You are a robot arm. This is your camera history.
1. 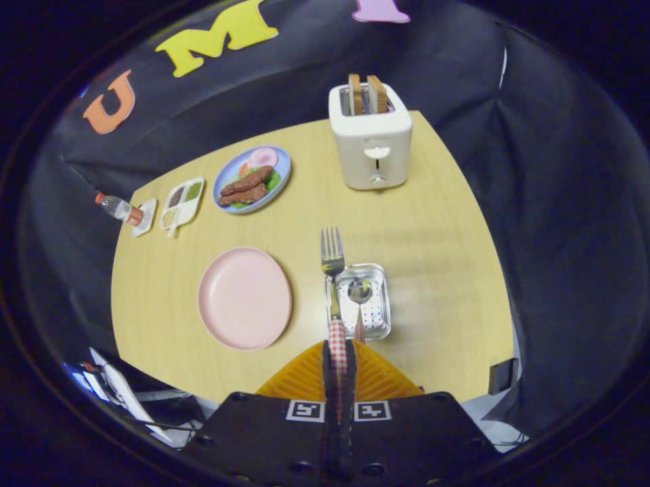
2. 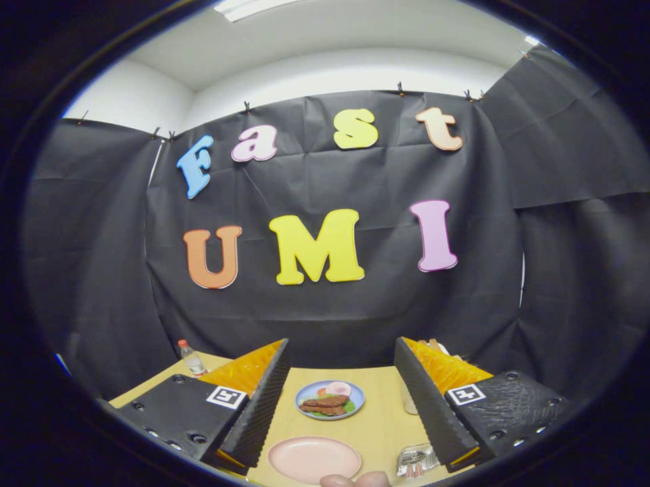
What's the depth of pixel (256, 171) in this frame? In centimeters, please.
87.0 cm
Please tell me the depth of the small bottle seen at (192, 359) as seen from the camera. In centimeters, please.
49.6 cm
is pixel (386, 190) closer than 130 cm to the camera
Yes
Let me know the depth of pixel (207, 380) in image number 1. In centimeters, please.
31.1 cm
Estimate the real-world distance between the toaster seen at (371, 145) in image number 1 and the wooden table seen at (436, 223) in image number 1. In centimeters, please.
19.5 cm
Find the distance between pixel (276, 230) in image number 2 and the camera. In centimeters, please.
85.3 cm
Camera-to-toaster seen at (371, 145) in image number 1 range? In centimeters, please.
28.6 cm
